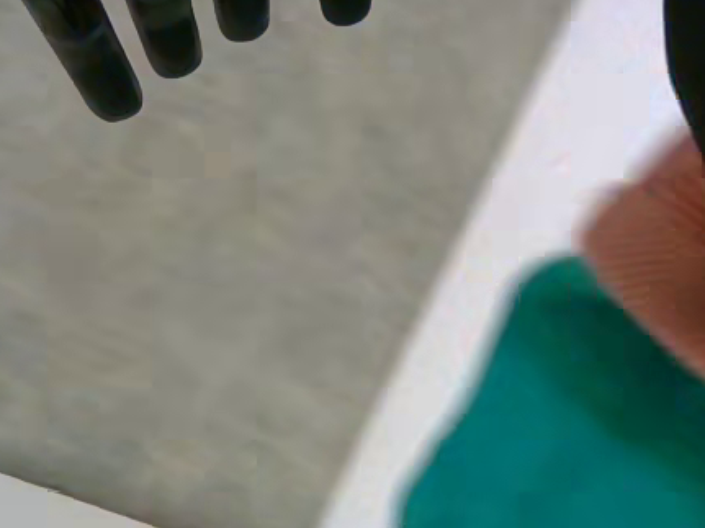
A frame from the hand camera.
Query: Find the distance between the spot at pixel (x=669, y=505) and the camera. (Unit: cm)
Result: 17.7 centimeters
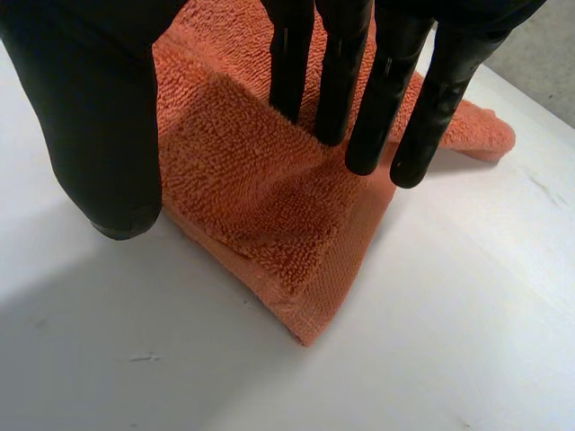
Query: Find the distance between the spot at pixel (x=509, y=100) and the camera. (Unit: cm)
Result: 49.8 centimeters
